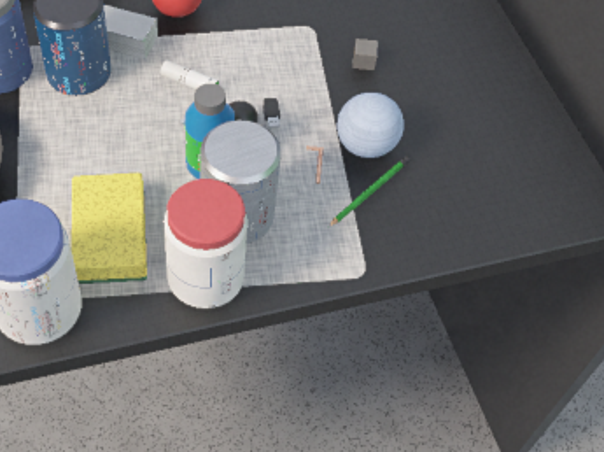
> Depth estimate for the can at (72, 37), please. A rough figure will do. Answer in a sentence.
The can at (72, 37) has a depth from the camera of 94 cm.
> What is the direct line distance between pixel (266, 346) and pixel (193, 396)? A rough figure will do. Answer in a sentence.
Pixel (193, 396) lies at a distance from pixel (266, 346) of about 16 cm.
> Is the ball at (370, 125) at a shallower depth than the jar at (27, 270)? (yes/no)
No.
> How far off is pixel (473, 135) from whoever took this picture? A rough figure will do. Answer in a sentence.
The distance from the camera to pixel (473, 135) is 104 cm.
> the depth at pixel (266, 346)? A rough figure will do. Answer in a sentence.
Pixel (266, 346) lies at roughly 165 cm from the camera.
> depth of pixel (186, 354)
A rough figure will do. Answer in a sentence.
The camera is separated from pixel (186, 354) by 163 cm.
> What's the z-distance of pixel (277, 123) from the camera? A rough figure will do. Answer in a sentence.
The distance from the camera to pixel (277, 123) is 102 cm.
